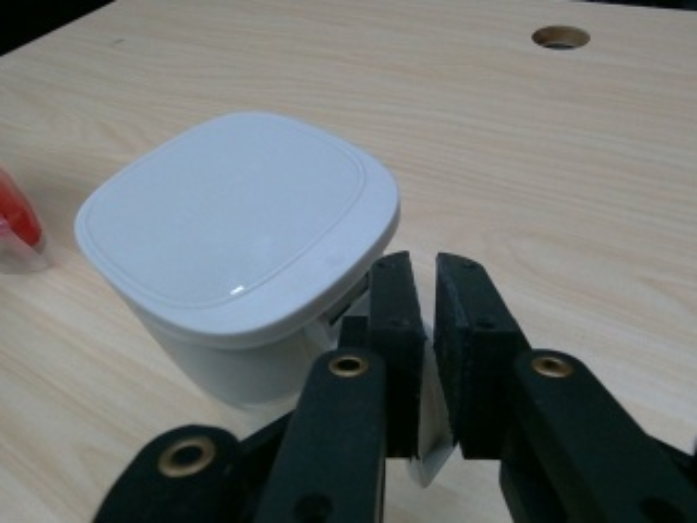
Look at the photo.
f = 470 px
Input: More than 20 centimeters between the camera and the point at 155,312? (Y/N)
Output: N
